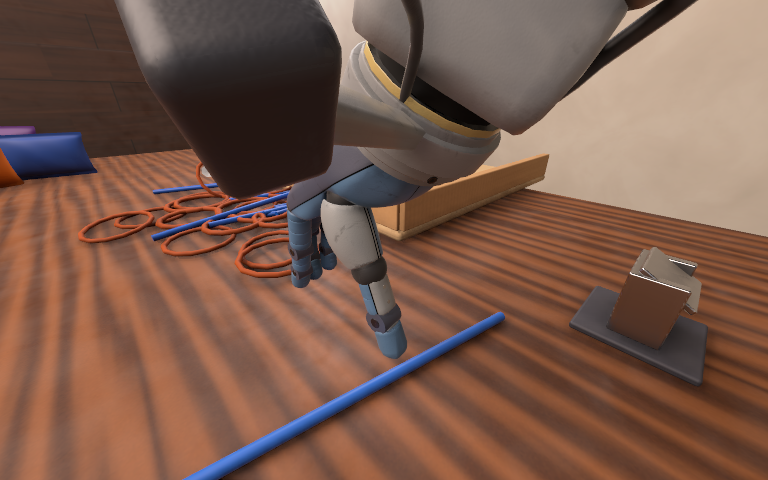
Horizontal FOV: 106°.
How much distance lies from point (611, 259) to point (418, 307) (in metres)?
0.323

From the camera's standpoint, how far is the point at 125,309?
0.334 meters

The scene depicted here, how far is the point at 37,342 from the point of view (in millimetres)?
289

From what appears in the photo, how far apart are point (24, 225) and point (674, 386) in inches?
39.73

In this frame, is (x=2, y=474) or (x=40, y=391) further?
(x=40, y=391)

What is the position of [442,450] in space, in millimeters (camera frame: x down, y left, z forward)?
(145, -40, 199)

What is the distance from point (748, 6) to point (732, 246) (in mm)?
1512

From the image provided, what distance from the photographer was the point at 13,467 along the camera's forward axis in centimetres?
19.0

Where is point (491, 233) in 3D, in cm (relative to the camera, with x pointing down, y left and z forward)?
(-1.2, -19.5, 52.1)

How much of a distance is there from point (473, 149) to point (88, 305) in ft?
1.522

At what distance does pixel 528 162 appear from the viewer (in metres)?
0.738

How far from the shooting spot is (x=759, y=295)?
1.163ft

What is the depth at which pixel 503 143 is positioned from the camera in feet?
6.803

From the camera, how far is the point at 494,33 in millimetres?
70

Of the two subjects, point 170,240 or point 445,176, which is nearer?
point 445,176

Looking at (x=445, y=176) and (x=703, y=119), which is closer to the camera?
(x=445, y=176)

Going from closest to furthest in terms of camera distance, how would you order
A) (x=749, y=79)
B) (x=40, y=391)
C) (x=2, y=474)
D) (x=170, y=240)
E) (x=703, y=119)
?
(x=2, y=474)
(x=40, y=391)
(x=170, y=240)
(x=749, y=79)
(x=703, y=119)

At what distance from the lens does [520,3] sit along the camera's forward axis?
6.7cm

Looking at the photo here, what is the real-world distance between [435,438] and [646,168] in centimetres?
199.9

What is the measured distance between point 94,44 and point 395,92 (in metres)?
1.974

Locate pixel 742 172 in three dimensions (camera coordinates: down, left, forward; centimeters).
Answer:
(-30.9, -164.1, 131.9)

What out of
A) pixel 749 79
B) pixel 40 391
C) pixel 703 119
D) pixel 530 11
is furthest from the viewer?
pixel 703 119

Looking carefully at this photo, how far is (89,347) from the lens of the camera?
28.3 cm
